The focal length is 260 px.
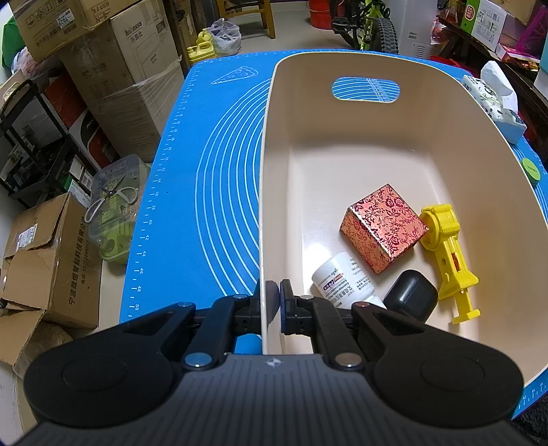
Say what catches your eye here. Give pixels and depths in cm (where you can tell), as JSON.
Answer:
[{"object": "white bottle", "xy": [343, 281], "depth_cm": 18.4}, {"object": "yellow plastic toy", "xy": [449, 254], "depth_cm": 18.7}, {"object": "beige bin", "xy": [265, 192]}, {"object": "green disc", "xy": [531, 170]}, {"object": "black case", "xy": [411, 297], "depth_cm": 18.3}, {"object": "red patterned box", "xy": [384, 226], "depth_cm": 20.0}]

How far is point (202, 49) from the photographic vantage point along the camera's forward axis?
43.30 inches

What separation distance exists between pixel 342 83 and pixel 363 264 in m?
0.32

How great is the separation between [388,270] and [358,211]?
6.6 centimetres

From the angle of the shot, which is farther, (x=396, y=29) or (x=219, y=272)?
(x=396, y=29)

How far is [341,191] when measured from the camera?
0.27 metres

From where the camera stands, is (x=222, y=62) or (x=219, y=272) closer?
(x=219, y=272)

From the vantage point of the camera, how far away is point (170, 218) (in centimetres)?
27.3

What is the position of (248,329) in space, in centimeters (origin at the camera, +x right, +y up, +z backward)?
(-1.1, -4.2, -9.4)

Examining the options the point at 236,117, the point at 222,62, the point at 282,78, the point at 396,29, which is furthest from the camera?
the point at 396,29

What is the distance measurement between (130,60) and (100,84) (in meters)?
0.14

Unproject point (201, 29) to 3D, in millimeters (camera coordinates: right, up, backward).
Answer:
(-498, 1319, -1311)

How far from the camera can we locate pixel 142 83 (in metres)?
0.67

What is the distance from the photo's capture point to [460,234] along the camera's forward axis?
221 millimetres

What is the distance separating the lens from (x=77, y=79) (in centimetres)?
56.5

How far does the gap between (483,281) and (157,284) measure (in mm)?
323

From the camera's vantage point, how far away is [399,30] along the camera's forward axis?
1.00m

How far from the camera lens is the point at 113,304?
67.6 centimetres
